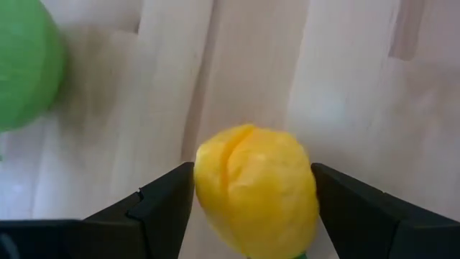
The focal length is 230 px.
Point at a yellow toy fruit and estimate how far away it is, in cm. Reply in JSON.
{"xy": [256, 191], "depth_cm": 8.5}
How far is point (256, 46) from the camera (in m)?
0.12
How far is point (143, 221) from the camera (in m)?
0.06
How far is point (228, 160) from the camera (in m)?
0.09
